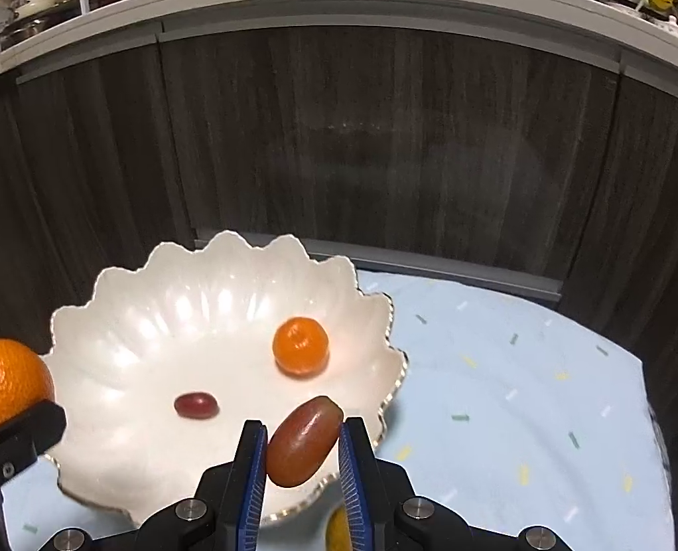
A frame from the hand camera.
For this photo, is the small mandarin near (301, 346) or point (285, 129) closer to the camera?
small mandarin near (301, 346)
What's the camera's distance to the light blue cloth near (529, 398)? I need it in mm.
309
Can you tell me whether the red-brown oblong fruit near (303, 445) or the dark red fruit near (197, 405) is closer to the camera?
red-brown oblong fruit
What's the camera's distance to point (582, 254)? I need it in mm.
500
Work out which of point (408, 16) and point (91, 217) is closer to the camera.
point (408, 16)
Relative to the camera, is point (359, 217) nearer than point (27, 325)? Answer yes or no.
Yes.
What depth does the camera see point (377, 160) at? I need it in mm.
507
